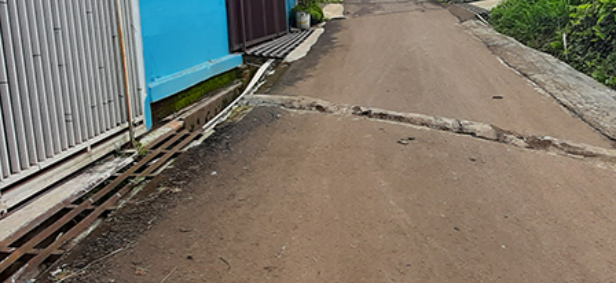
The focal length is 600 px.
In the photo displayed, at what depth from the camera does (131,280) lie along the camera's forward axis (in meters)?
3.10

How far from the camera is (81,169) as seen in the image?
4.49 metres

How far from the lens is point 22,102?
153 inches

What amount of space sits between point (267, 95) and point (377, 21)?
26.9 ft

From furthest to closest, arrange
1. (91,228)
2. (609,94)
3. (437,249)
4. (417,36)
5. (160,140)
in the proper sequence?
(417,36)
(609,94)
(160,140)
(91,228)
(437,249)

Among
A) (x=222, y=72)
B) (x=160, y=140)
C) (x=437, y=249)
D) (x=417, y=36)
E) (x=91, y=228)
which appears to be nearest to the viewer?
(x=437, y=249)

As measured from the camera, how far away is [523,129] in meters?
5.28

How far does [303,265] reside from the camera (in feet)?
10.1

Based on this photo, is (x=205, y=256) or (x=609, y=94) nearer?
(x=205, y=256)

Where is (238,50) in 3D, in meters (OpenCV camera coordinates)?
(-0.96, -1.37, 9.20)

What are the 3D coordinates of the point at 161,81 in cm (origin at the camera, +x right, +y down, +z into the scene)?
(-130, -58, 601)

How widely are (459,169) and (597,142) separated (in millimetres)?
1470

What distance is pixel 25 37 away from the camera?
12.8 ft

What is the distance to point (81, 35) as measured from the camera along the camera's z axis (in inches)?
176

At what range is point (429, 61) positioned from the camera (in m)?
8.85

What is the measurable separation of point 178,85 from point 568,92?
14.2 feet

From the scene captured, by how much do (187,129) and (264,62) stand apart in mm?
3497

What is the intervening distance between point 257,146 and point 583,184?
2.66 m

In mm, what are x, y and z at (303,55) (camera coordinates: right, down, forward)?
(-30, -1421, 9963)

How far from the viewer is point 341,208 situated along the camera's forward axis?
3.78m

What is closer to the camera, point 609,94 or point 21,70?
point 21,70

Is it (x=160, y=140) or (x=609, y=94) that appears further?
(x=609, y=94)

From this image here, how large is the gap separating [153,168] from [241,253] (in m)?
1.62
